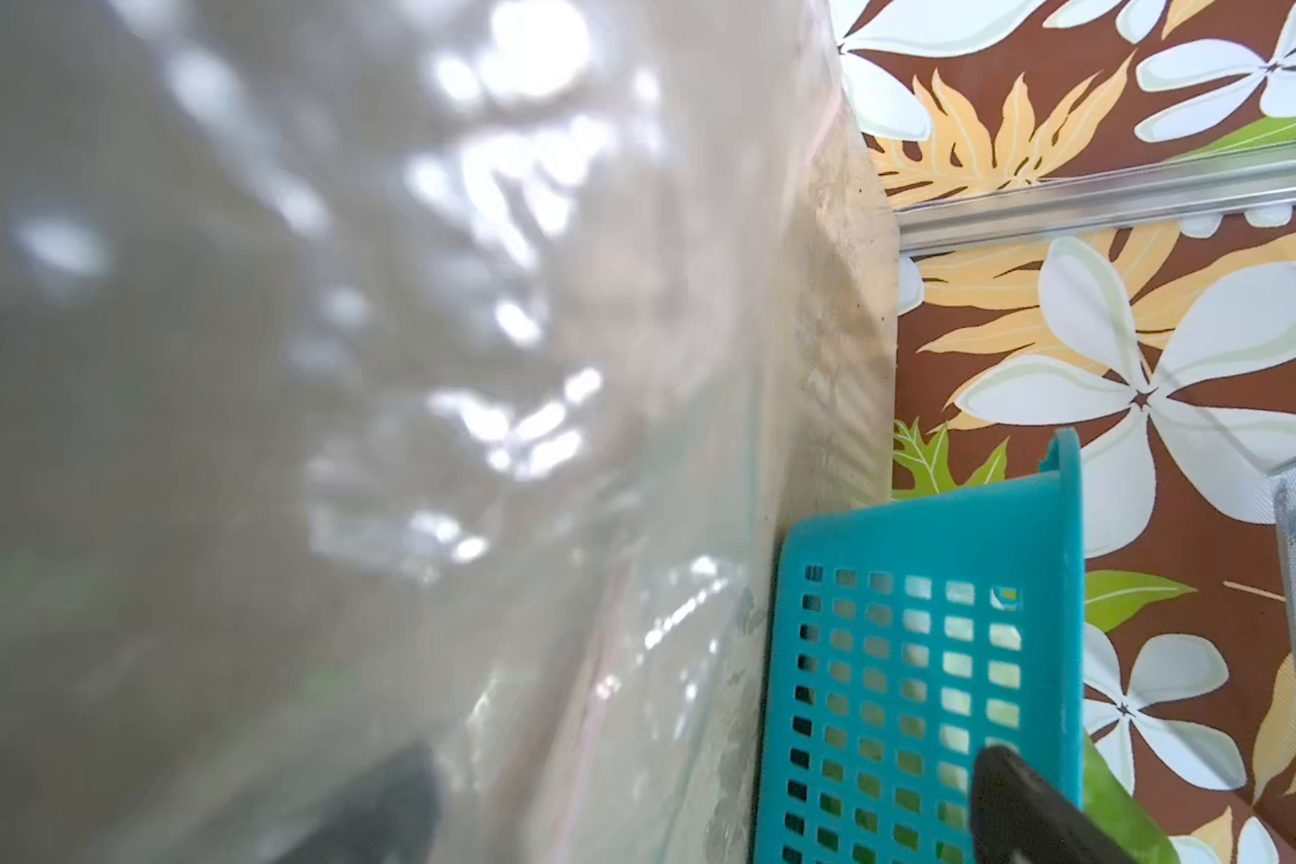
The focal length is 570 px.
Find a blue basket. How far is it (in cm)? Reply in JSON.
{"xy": [894, 659], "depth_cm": 19.8}
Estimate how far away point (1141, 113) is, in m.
0.393
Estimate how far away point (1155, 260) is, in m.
0.471
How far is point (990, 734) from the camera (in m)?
0.174
